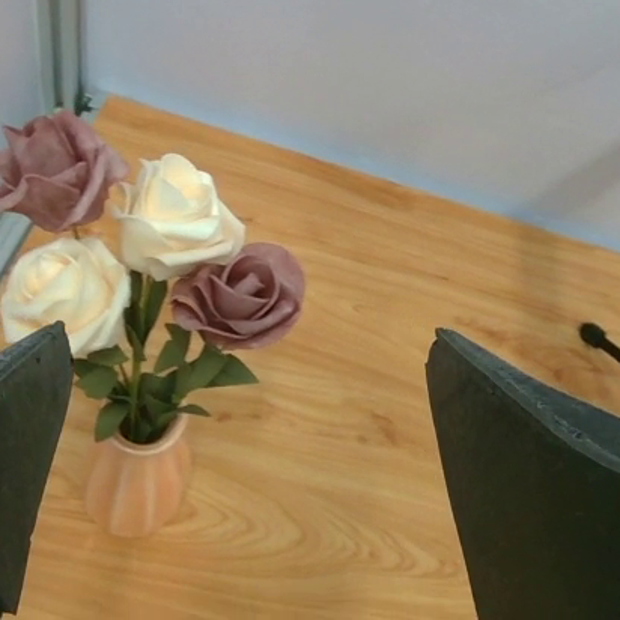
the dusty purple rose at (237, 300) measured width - 32 mm
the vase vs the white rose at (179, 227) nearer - the white rose
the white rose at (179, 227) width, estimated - 38 mm
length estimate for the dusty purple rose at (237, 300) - 48 mm
